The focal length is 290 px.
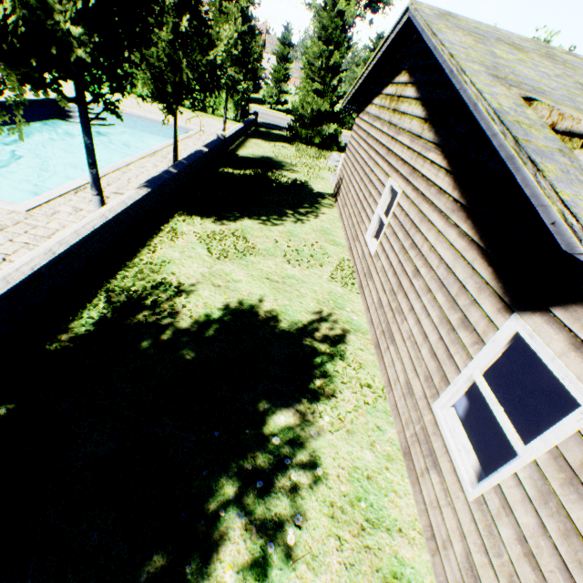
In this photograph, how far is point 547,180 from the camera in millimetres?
2074

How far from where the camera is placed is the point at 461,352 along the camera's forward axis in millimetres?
3410

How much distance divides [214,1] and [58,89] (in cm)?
1536

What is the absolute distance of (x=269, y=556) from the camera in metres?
2.95

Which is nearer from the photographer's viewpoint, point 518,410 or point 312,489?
point 312,489

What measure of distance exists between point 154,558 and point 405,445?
10.6 ft

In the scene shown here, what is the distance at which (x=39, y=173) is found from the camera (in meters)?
13.1

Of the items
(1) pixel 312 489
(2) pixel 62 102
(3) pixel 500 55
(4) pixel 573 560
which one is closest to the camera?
(4) pixel 573 560

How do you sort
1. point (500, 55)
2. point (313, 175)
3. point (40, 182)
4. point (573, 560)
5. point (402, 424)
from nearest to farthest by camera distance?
point (573, 560) < point (402, 424) < point (500, 55) < point (40, 182) < point (313, 175)

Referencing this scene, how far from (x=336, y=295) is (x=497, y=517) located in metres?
4.91

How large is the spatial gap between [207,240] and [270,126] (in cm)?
2340

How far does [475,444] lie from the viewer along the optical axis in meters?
4.57

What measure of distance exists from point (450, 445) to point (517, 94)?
403 centimetres

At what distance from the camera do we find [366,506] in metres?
3.52

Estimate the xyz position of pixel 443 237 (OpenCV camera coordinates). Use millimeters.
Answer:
(2211, -790, 4250)

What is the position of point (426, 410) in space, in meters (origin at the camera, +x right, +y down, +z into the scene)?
(1.77, 1.55, 3.81)

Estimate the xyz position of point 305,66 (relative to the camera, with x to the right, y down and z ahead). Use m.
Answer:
(0.95, -15.24, 19.70)

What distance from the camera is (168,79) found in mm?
10344

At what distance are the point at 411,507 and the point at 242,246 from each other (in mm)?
6440

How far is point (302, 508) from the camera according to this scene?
3346 millimetres

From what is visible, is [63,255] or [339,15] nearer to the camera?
[63,255]

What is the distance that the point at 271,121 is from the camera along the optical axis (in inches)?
1186
